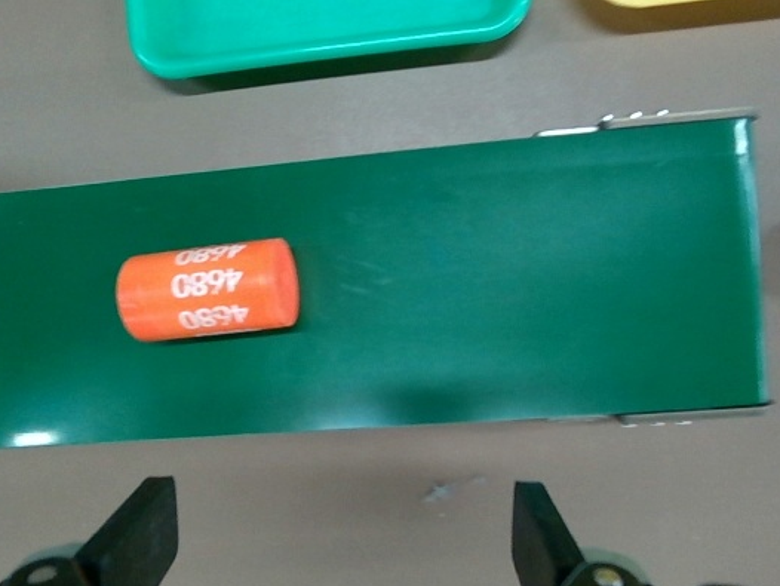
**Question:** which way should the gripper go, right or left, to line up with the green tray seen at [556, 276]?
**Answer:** right

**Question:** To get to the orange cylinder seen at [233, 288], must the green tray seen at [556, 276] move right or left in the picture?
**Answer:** left

